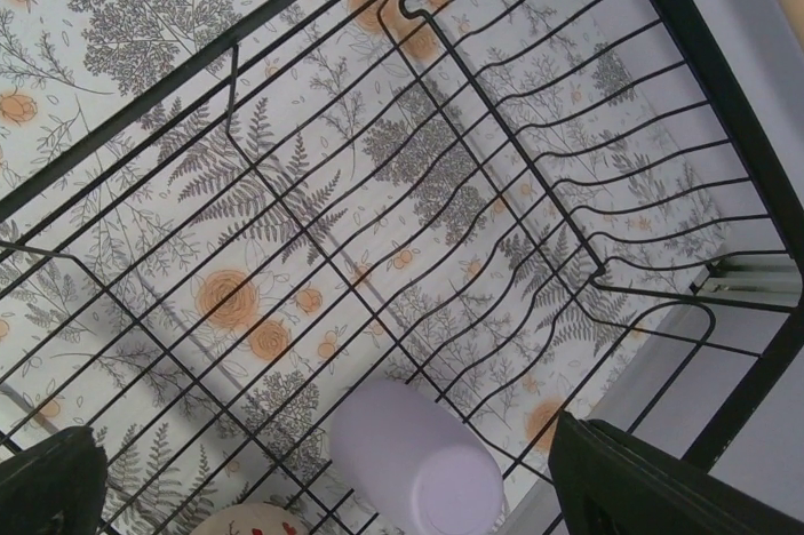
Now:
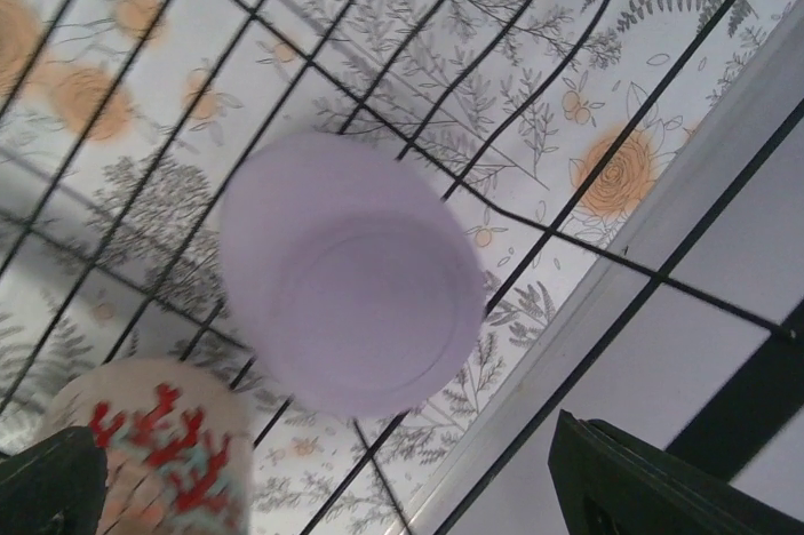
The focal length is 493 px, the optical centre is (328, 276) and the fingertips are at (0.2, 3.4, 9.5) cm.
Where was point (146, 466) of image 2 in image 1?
out of view
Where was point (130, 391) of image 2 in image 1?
[272, 524]
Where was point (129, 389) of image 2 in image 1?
[270, 523]
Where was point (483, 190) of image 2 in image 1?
[477, 425]
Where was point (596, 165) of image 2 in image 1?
[544, 425]
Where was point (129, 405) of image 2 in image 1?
[274, 533]
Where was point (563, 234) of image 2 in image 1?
[524, 464]
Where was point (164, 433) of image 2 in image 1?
out of view
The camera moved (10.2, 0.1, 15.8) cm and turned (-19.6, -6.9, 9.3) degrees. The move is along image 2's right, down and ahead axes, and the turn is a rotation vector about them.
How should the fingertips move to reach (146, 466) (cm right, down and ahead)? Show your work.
In image 1: out of view, so can't triangulate
Estimated depth ≈ 15.2 cm
Right of the camera = (x - centre x) * depth / focal length = (146 - 328) * 15.2 / 493 = -5.6 cm
Down from the camera = (y - centre y) * depth / focal length = (466 - 276) * 15.2 / 493 = 5.9 cm
Offset = (right, down, depth) - fingertips = (-5.6, 5.9, 15.2) - (0.2, 3.4, 9.5) = (-5.8, 2.5, 5.7) cm
Is that point where the fingertips would close? no
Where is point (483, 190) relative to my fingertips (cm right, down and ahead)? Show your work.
In image 1: (477, 425)
Lens distortion: small
With the camera's turn undone = (477, 425) rotated by (19.6, 6.9, -9.3) degrees = (547, 224)
Shift in x = 547 - 483 = 64 px
Pixels from centre = 547 - 328 = 219 px
Depth = (focal length * move right - pixels from centre * move ahead) / shift = (493 * 10.2 - 219 * 15.8) / 64 = (5028.6 - 3460.2) / 64 = 1568.4 / 64 = 24.5 cm
Right of the camera = (x - centre x) * depth / focal length = (483 - 328) * 24.5 / 493 = 7.7 cm
Down from the camera = (y - centre y) * depth / focal length = (190 - 276) * 24.5 / 493 = -4.3 cm
Offset = (right, down, depth) - fingertips = (7.7, -4.3, 24.5) - (0.2, 3.4, 9.5) = (7.5, -7.7, 15.0) cm
Is that point where the fingertips would close? no
